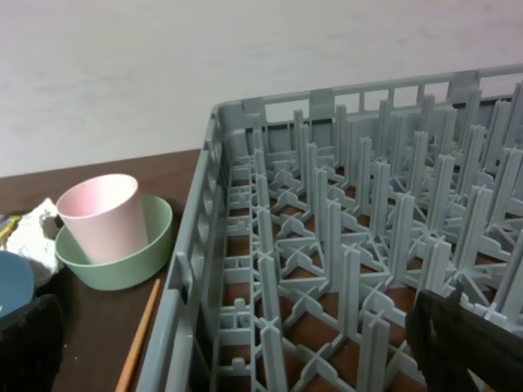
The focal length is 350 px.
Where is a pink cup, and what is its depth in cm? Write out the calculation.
Pixel: (110, 217)
Edges: (70, 230), (140, 207)
Apparent size = sqrt((140 - 70)**2 + (230 - 207)**2) = 74 px
Real size ~ 6.4 cm
Distance = focal length * real size / apparent size = 350 * 6.4 / 74 = 30.3 cm
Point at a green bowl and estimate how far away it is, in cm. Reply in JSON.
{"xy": [116, 276], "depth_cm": 31.8}
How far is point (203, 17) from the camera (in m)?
0.52
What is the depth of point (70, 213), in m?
0.33
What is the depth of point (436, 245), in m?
0.22
